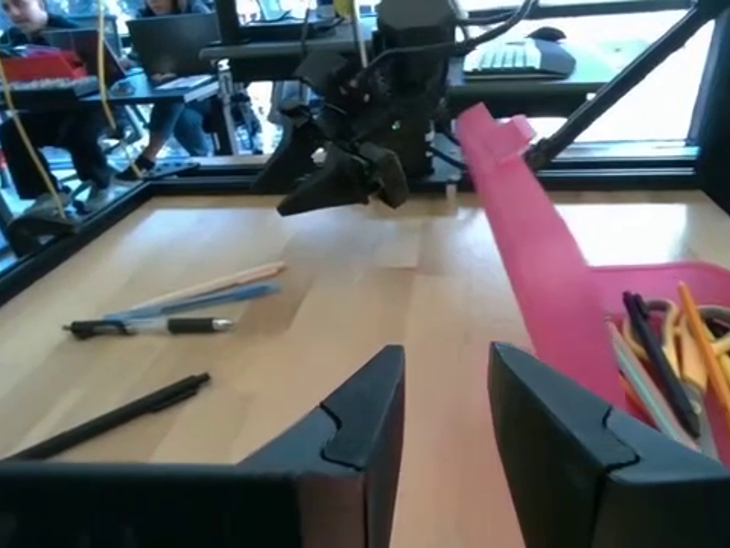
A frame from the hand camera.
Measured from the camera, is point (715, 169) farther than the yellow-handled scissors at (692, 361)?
Yes
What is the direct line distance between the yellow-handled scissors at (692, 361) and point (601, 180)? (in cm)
34.6 cm
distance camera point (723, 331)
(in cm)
I'd estimate 33.1 cm.
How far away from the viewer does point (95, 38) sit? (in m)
It's roughly 2.072 m from the lens.
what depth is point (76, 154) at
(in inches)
About 106.6 in from the camera.
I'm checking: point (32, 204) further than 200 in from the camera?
No
